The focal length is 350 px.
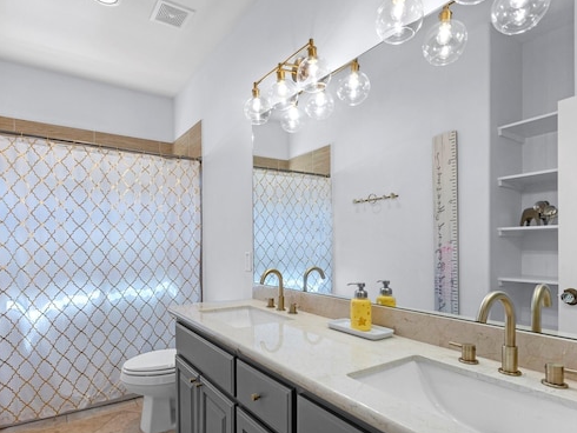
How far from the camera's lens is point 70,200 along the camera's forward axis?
2.31 metres

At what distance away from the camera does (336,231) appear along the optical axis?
1.59 m

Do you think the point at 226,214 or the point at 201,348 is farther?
the point at 226,214

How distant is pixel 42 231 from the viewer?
2.20 metres

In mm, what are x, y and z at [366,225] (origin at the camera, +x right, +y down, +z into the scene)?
(311, 41, 1457)

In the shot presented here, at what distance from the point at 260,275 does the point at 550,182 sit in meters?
1.44

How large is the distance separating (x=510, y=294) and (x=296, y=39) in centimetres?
156

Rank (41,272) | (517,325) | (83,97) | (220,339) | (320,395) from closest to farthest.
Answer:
(320,395) < (517,325) < (220,339) < (41,272) < (83,97)

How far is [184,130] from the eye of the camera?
3.17 m

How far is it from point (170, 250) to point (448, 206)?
2.08 m

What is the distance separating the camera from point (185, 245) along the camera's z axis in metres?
2.74

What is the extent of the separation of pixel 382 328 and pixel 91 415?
2.15 m

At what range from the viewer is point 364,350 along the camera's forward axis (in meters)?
1.09

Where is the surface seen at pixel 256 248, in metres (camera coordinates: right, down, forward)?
(-0.20, 0.20, 2.11)

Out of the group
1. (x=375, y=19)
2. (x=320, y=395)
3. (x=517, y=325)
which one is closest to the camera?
(x=320, y=395)

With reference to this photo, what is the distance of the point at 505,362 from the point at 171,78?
120 inches

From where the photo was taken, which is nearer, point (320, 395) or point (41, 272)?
point (320, 395)

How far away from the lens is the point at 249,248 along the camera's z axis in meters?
2.18

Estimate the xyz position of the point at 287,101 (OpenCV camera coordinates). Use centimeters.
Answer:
(-1, -61, 194)

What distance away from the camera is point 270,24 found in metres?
2.10

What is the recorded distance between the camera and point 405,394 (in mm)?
959

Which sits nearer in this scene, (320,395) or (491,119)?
(320,395)

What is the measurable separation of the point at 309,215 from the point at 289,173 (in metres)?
0.29
